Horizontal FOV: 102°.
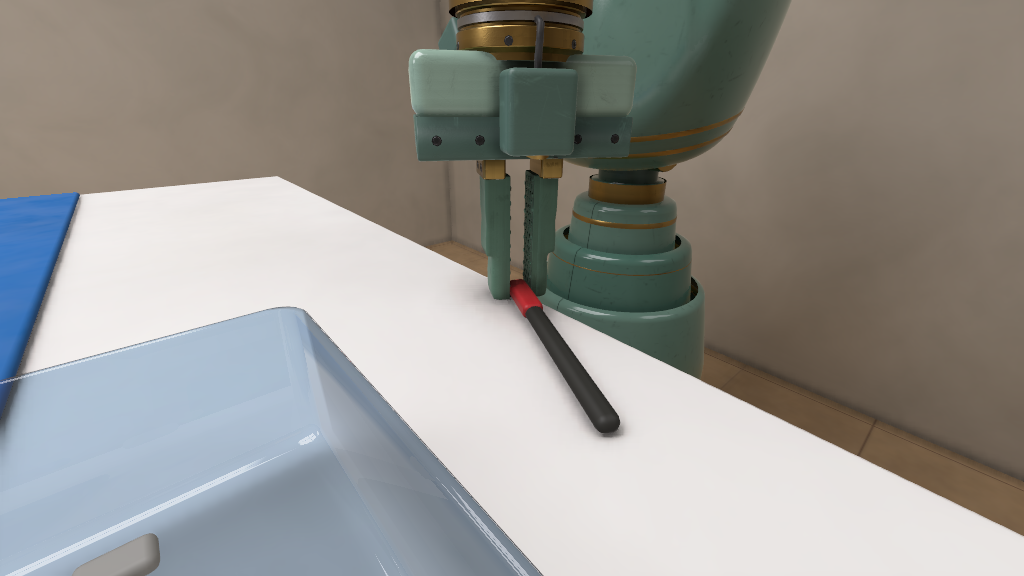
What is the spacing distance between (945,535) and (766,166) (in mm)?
1361

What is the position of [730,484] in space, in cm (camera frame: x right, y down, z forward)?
(7.0, 6.3, 13.3)

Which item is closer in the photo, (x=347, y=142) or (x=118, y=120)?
(x=118, y=120)

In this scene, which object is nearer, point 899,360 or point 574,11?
point 574,11

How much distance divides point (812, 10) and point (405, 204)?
6.387 feet

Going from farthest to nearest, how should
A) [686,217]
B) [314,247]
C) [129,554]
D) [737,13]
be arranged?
[686,217]
[737,13]
[314,247]
[129,554]

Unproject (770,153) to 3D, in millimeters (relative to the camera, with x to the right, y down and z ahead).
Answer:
(763, -397, 1223)

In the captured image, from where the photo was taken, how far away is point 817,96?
1.107 meters

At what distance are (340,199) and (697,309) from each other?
196.6cm

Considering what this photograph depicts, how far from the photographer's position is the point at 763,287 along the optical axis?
1.337 m

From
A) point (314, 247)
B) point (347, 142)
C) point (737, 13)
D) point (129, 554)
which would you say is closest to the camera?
point (129, 554)

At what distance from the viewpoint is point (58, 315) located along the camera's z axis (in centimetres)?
23.3

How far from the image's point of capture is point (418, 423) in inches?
6.20

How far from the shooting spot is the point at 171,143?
1655 millimetres

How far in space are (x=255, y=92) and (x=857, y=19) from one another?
210.0cm

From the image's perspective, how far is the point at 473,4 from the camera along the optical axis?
0.182m

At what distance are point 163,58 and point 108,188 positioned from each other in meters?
0.535

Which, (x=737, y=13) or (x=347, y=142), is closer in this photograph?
(x=737, y=13)

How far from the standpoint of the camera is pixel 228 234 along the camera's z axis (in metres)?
0.375

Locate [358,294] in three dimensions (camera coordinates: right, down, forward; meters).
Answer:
(-0.097, 0.004, 0.262)

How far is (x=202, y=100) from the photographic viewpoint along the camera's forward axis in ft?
5.497

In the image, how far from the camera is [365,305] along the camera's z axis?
0.248 meters

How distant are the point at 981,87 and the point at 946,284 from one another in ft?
1.457
